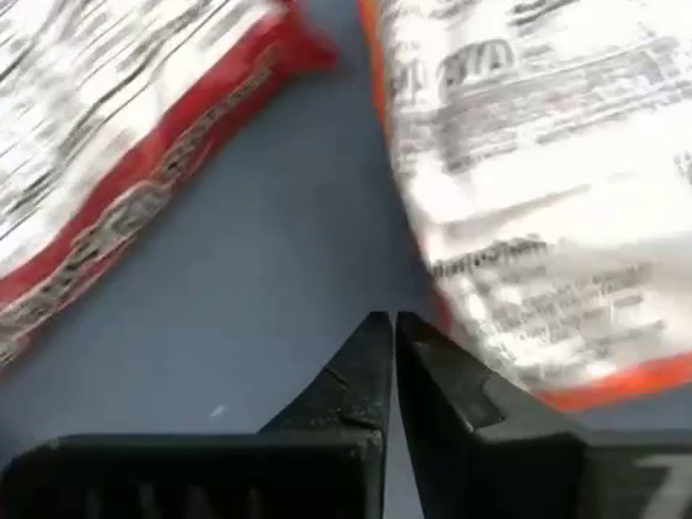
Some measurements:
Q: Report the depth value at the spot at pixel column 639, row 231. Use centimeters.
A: 8cm, roughly.
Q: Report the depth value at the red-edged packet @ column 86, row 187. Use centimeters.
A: 10cm, roughly.
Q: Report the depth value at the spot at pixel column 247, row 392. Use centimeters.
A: 12cm, roughly.
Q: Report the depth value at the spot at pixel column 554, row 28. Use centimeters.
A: 8cm, roughly.
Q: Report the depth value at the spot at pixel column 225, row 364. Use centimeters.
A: 12cm, roughly.
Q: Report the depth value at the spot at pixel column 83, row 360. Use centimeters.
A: 13cm, roughly.
